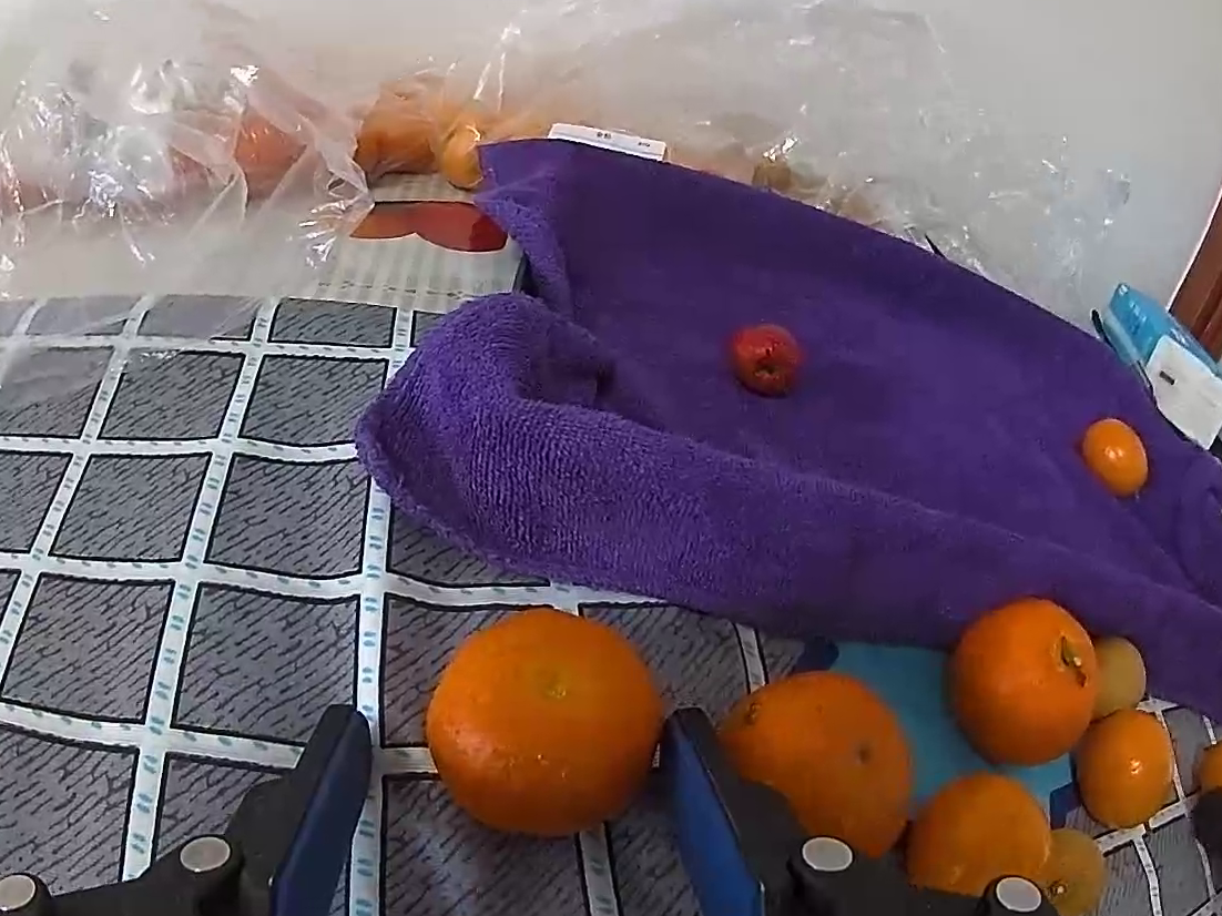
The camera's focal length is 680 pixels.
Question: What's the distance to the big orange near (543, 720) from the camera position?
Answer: 101 millimeters

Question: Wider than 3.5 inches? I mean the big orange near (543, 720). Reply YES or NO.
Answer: NO

